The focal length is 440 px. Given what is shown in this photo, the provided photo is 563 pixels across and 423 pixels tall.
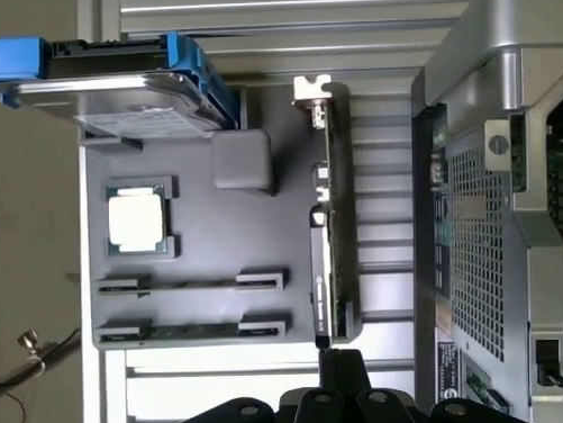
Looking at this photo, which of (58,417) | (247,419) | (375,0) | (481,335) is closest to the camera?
(247,419)

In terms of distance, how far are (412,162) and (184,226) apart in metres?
0.188

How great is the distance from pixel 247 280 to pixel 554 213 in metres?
0.241

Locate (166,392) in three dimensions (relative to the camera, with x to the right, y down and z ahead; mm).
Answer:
(-94, 148, 372)

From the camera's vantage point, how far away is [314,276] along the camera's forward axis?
0.920ft

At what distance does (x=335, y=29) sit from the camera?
14.24 inches

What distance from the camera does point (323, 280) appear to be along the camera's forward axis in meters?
0.279

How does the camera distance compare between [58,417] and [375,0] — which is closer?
[375,0]

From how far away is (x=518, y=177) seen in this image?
200 mm

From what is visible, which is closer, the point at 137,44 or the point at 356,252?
the point at 137,44

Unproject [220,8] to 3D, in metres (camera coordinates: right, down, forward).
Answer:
(-0.051, -0.171, 0.370)

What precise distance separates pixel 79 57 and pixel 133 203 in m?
0.152

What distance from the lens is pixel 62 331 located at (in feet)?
4.149

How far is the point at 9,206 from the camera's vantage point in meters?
1.291

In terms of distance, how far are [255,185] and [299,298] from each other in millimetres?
157

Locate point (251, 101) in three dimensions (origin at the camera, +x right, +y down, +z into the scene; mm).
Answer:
(-24, -88, 356)

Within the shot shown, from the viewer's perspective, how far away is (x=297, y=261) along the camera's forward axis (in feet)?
1.152

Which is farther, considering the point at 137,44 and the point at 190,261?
the point at 190,261

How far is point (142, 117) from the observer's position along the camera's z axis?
27.5 centimetres

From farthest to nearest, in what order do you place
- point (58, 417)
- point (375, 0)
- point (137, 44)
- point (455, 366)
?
point (58, 417)
point (375, 0)
point (455, 366)
point (137, 44)

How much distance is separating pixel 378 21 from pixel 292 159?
0.136 metres

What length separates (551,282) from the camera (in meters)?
0.183

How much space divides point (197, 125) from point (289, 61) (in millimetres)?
110
